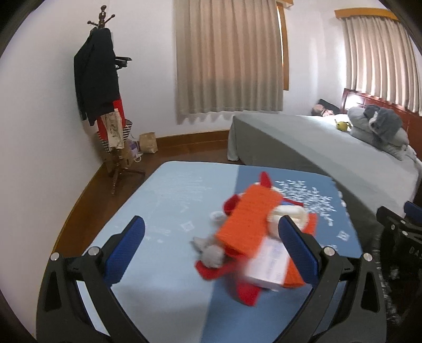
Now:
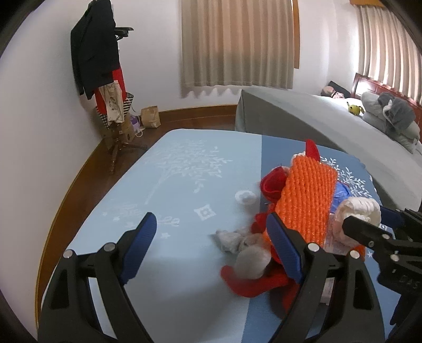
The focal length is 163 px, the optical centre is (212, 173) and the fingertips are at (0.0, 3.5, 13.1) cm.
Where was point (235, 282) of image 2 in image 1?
[203, 271]
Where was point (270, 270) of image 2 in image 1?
[226, 261]
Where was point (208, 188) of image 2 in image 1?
[191, 209]
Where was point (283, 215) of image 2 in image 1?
[230, 225]
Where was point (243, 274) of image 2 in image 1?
[207, 264]
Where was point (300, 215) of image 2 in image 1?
[243, 225]
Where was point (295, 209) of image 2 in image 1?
[240, 221]
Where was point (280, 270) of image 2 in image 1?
[231, 261]
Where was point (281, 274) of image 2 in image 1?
[232, 263]
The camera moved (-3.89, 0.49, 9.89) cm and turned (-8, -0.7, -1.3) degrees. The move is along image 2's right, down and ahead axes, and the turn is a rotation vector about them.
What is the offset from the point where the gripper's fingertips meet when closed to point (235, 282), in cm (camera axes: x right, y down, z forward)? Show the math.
Same point in image 1: (203, 271)
Lens distortion: significant, but it mostly cancels in the depth
Corrected for the turn = (203, 271) rotated by (8, 0.7, 1.3) degrees = (204, 242)
Parallax in y = 242 - 282 = -40 px
Pixels from centre = 242 - 173 = 69 px
Depth = (focal length · move down - pixels from centre · move ahead) / parallax = (163 · 0.49 - 69 · 9.89) / (-40) = (79.87 - 682.41) / (-40) = -602.54 / (-40) = 15.1 cm
Right of the camera ≈ 2.5 cm
Down from the camera ≈ 12.3 cm
From the fingertips = (right, down, depth) - fingertips = (2.5, 12.3, 15.1) - (0.0, 3.5, 13.1) = (2.5, 8.8, 2.0) cm
Would closing now pinch that exact spot? no
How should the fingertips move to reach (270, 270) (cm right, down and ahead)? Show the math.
Same point in image 1: (226, 261)
Lens distortion: too large to triangulate
Estimated depth ≈ 13.3 cm
Right of the camera ≈ 5.8 cm
Down from the camera ≈ 9.6 cm
From the fingertips = (right, down, depth) - fingertips = (5.8, 9.6, 13.3) - (0.0, 3.5, 13.1) = (5.8, 6.1, 0.2) cm
Would closing now pinch that exact spot? no
